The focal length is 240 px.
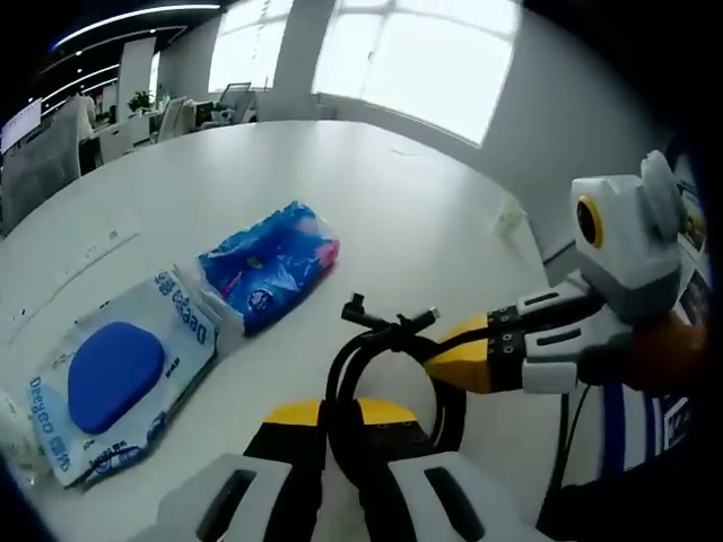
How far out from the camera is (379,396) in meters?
0.160

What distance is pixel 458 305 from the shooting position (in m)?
0.237

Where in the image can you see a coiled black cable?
[391,337]

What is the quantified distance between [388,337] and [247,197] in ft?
0.913

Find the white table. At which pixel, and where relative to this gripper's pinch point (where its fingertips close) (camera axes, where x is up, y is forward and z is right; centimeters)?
[418, 216], offset (15.2, 22.4, 10.7)

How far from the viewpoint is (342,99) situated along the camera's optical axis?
1.743 m

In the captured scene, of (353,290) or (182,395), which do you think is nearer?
(182,395)

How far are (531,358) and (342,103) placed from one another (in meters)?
2.388

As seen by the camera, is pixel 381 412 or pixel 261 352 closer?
pixel 381 412

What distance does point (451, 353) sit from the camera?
127 millimetres

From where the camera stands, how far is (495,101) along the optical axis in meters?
1.106

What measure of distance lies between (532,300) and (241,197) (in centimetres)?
35.4

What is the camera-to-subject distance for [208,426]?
118mm

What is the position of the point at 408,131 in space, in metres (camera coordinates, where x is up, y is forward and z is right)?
(1.229, 1.628, 0.470)

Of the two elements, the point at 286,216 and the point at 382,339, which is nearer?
the point at 382,339

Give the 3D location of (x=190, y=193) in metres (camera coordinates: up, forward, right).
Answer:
(0.136, 0.289, -0.246)

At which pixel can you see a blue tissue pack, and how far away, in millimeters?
(272, 265), 194 millimeters

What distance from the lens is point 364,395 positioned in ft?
0.520

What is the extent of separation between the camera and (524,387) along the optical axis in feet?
0.280

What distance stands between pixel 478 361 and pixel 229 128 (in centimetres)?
84.9
